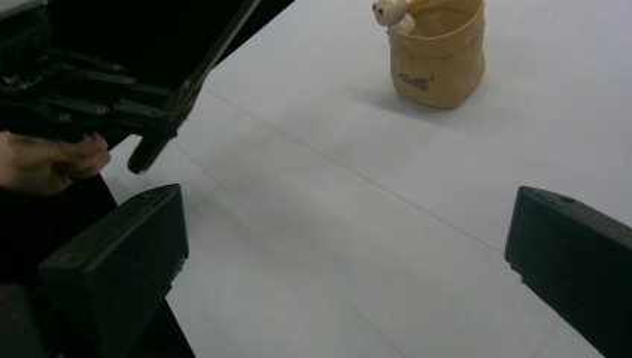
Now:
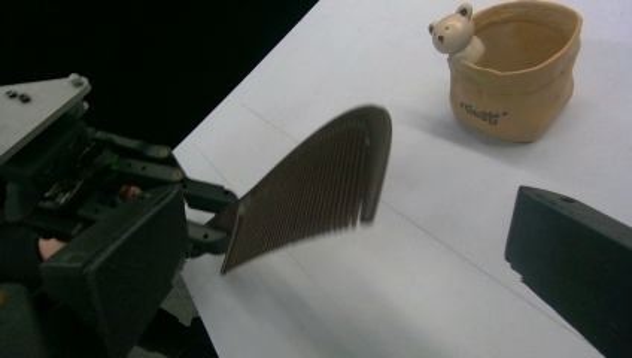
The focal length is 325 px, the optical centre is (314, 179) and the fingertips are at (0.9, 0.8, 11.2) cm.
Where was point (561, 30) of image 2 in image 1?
[472, 14]
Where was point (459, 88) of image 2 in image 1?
[397, 59]
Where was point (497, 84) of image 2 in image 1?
[424, 49]
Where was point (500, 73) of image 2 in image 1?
[425, 39]
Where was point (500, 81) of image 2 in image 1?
[426, 45]
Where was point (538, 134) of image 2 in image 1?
[460, 101]
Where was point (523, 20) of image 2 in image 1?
[446, 8]
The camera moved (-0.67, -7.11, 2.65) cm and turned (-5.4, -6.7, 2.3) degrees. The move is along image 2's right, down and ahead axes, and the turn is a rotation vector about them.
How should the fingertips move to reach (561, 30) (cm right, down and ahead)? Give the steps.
Match in image 1: (472, 14)
Lens distortion: small
With the camera's turn undone = (472, 14) rotated by (5.4, 6.7, -2.3) degrees = (525, -48)
Shift in y = -48 - 30 = -78 px
Pixels from centre = -48 - 179 = -227 px
Depth = (focal length * move down - pixels from centre * move ahead) / shift = (325 * (-7.11) - (-227) * 2.65) / (-78) = (-2310.75 - (-601.55)) / (-78) = -1709.2 / (-78) = 21.9 cm
Right of the camera ~ 16.8 cm
Down from the camera ~ -10.2 cm
Offset = (right, down, depth) - fingertips = (16.8, -10.2, 21.9) - (0.9, 0.8, 11.2) = (15.9, -11.0, 10.7) cm
Between the fingers? no
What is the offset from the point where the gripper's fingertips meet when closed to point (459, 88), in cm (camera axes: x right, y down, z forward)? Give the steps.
Match in image 1: (397, 59)
Lens distortion: small
With the camera's turn undone = (397, 59) rotated by (5.4, 6.7, -2.3) degrees = (437, 13)
Shift in y = 13 - 88 = -75 px
Pixels from centre = 13 - 179 = -166 px
Depth = (focal length * move down - pixels from centre * move ahead) / shift = (325 * (-7.11) - (-166) * 2.65) / (-75) = (-2310.75 - (-439.9)) / (-75) = -1870.85 / (-75) = 24.9 cm
Right of the camera = (x - centre x) * depth / focal length = (459 - 314) * 24.9 / 325 = 11.1 cm
Down from the camera = (y - centre y) * depth / focal length = (88 - 179) * 24.9 / 325 = -7.0 cm
Offset = (right, down, depth) - fingertips = (11.1, -7.0, 24.9) - (0.9, 0.8, 11.2) = (10.2, -7.8, 13.7) cm
Between the fingers? no
